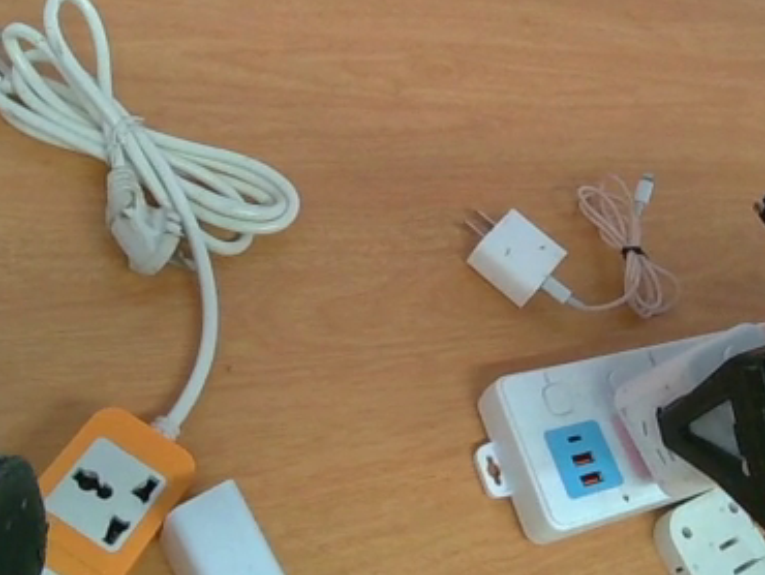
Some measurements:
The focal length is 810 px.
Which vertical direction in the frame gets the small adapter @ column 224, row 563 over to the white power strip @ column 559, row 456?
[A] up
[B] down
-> [A]
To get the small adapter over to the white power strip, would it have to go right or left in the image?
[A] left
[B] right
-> [B]
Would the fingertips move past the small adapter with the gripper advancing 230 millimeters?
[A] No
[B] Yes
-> [B]
